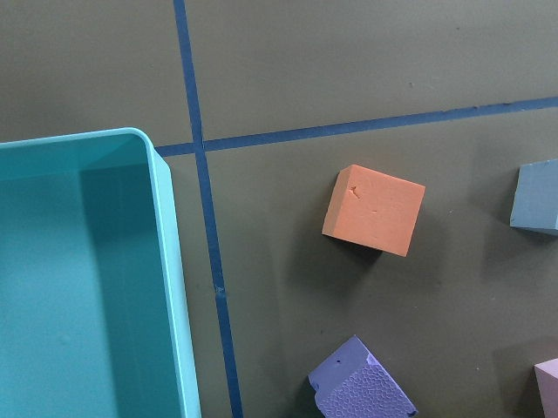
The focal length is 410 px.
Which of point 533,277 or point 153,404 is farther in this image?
point 533,277

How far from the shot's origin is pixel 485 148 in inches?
15.42

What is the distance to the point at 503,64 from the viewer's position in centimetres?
39.3

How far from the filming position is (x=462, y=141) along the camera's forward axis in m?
0.390

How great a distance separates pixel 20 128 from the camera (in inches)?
14.33

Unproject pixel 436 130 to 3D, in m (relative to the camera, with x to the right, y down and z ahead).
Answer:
(0.150, -0.078, 0.389)

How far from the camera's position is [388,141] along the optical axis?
386mm

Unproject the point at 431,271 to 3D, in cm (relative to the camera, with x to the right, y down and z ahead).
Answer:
(14.5, 5.7, 38.9)

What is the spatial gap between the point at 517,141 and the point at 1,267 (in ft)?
1.625

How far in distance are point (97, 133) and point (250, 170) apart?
0.145 metres

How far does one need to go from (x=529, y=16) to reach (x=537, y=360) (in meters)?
0.338

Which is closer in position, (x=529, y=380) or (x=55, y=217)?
(x=55, y=217)

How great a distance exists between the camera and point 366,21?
0.384 metres

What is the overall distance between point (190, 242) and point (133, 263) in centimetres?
5.4

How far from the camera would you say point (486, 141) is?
39.2 centimetres

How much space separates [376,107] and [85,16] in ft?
0.918

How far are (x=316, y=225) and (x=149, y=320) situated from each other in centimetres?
17.5

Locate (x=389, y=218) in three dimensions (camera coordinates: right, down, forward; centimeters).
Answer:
(8.9, 0.5, 32.7)

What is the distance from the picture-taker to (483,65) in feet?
1.285

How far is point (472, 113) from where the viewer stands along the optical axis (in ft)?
1.283
